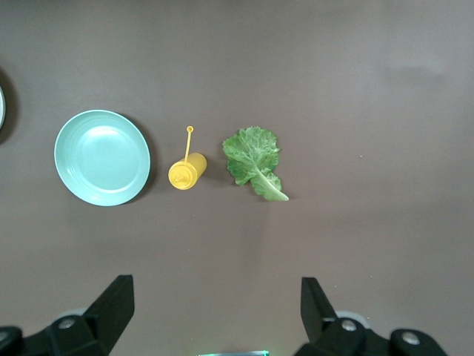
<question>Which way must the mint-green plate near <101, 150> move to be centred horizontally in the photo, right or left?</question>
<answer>right</answer>
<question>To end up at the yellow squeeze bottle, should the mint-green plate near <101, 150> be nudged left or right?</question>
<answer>right</answer>
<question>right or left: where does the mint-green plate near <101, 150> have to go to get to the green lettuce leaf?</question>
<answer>right</answer>
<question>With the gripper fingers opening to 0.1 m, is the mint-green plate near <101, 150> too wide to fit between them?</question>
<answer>Yes</answer>
